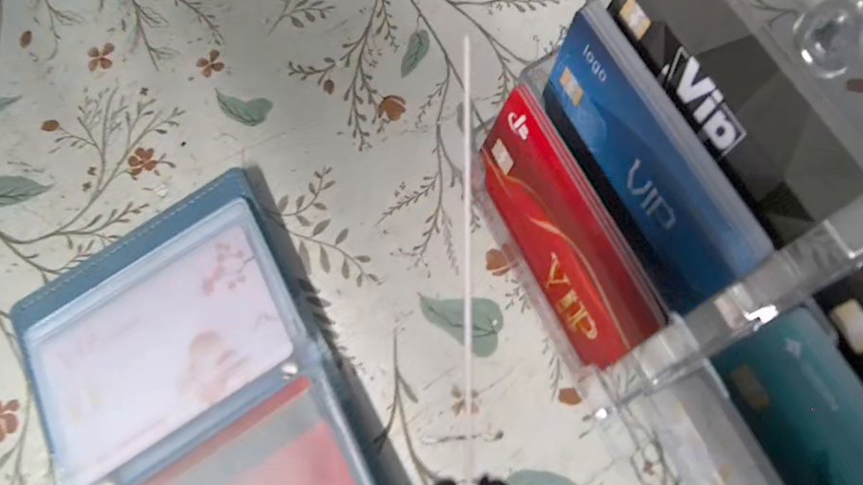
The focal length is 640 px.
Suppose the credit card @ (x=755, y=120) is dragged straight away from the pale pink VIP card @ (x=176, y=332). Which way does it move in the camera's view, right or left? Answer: Right.
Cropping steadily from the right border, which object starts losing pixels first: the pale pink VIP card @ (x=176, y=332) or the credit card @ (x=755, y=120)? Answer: The credit card.
